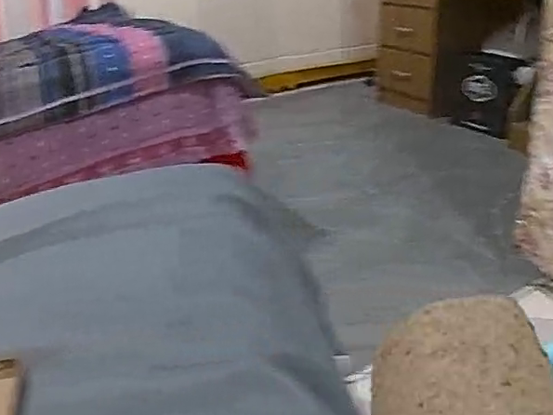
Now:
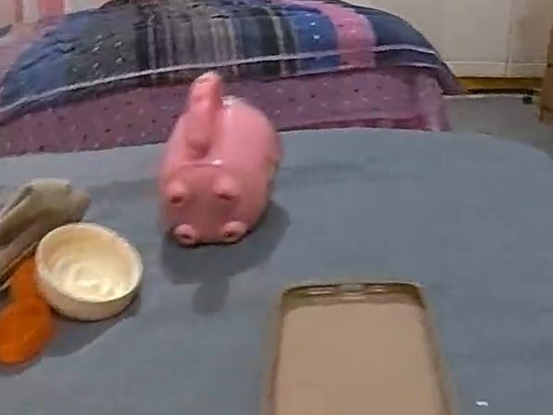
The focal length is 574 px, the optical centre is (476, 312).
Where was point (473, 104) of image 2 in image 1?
[314, 96]
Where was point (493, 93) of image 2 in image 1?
[334, 81]
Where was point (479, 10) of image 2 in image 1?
[310, 0]
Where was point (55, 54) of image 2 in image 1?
out of view
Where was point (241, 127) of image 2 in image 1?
out of view
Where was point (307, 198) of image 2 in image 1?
out of view
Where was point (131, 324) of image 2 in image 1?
out of view
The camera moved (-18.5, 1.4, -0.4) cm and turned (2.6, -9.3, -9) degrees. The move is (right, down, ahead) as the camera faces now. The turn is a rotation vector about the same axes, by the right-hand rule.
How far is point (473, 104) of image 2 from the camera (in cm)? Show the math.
Same point in image 1: (314, 96)
Lens distortion: too large to triangulate
Depth by eye ≈ 267.3 cm
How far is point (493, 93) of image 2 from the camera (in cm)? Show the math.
Same point in image 1: (334, 81)
Lens distortion: too large to triangulate
Depth by eye ≈ 292.6 cm
